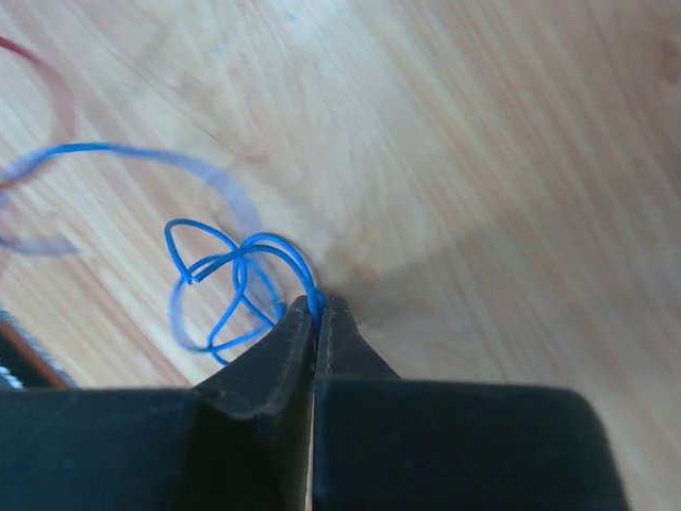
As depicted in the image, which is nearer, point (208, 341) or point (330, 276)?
point (330, 276)

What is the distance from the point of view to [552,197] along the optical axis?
0.376 ft

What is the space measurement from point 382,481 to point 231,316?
0.146 m

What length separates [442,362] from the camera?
14.8 centimetres

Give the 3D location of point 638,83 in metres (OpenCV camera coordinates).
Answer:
(0.064, -0.037, 0.098)

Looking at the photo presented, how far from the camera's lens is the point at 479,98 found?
0.109 metres

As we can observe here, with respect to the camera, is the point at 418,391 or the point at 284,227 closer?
the point at 418,391

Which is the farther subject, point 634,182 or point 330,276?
point 330,276

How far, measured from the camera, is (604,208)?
4.41 inches

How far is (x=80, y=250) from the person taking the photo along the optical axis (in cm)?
17.8

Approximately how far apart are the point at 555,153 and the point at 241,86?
0.276ft

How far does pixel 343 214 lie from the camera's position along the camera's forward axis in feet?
0.442

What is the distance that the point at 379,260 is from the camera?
5.44 inches

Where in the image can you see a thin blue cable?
(227, 277)

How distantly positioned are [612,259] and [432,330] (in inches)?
2.12

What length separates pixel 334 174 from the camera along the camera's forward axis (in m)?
0.130

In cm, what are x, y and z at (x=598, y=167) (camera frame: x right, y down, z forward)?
(6.1, -2.1, 10.8)
